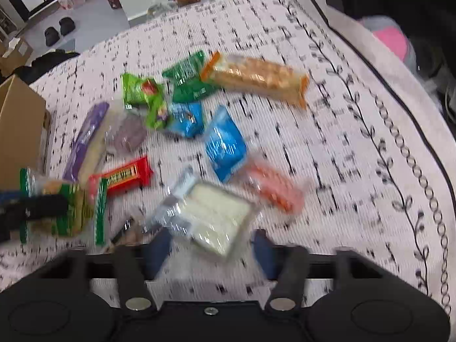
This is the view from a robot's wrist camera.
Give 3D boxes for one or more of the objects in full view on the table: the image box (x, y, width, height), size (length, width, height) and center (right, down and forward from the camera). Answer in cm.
clear packaged white bread: [143, 167, 114, 91]; [7.1, 6.2, 2.2]; [-2.3, 3.7, 19.0] cm
blue snack package: [204, 105, 43, 78]; [5.7, 3.2, 2.1]; [-0.3, -2.3, 21.1] cm
orange packaged bread: [200, 52, 109, 57]; [10.0, 3.8, 3.0]; [2.9, -9.0, 22.9] cm
red snack package: [87, 155, 66, 43]; [6.8, 2.6, 1.6]; [-10.3, 1.0, 22.0] cm
green snack package: [145, 95, 25, 35]; [4.5, 2.6, 2.0]; [-7.1, -5.7, 23.9] cm
purple wrapped candy: [105, 113, 42, 41]; [4.4, 3.5, 2.0]; [-10.2, -3.6, 23.7] cm
green snack package: [162, 50, 55, 53]; [5.2, 4.7, 2.5]; [-4.0, -9.8, 24.8] cm

